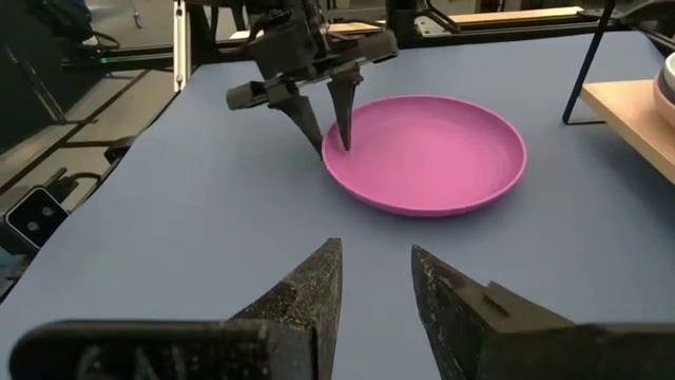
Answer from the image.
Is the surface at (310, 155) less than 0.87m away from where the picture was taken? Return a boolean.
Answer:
true
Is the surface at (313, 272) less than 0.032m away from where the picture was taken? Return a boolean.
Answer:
false
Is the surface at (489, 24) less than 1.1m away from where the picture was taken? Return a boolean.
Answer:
true
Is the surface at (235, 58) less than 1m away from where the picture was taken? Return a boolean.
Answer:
true
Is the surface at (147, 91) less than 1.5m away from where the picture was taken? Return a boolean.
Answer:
false
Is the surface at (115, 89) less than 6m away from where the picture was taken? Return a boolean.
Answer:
true
